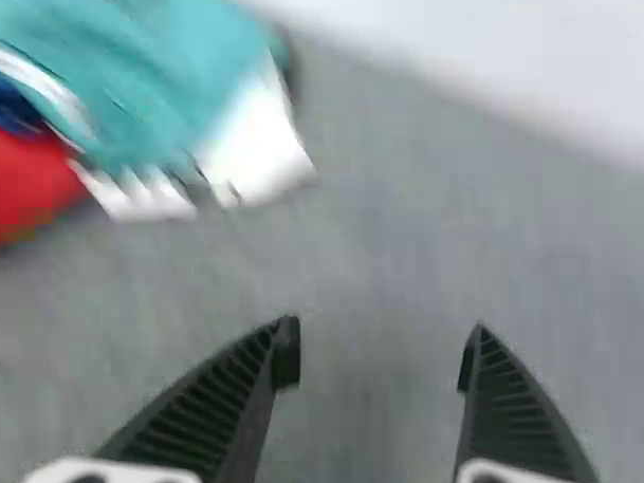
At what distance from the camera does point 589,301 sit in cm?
36.5

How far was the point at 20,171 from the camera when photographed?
271mm

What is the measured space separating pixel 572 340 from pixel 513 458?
0.307 metres

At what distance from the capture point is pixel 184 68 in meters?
0.305

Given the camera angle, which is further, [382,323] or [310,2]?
[310,2]

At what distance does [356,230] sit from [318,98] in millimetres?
117

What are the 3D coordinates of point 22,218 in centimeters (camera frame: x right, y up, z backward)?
(-16.7, 1.3, -27.0)

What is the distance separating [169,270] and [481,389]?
22.3 centimetres

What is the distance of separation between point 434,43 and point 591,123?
6.92 inches

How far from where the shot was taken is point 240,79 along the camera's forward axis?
335mm

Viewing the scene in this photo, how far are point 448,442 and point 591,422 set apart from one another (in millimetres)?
112

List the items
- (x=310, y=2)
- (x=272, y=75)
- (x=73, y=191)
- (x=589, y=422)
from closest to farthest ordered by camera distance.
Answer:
1. (x=73, y=191)
2. (x=589, y=422)
3. (x=272, y=75)
4. (x=310, y=2)

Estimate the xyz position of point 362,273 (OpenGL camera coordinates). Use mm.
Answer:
(27, -21, -319)

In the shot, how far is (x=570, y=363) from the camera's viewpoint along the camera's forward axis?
336mm

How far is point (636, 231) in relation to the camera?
415mm

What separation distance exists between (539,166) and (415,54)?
0.495 ft

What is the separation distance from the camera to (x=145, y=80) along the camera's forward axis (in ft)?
0.974

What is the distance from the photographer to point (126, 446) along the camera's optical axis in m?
0.081

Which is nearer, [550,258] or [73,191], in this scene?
[73,191]

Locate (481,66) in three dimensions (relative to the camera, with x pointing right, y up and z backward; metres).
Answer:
(0.155, 0.171, -0.462)

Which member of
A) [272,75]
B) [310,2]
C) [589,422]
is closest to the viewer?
[589,422]

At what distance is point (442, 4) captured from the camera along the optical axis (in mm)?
451

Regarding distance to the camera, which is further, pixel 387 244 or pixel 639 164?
pixel 639 164
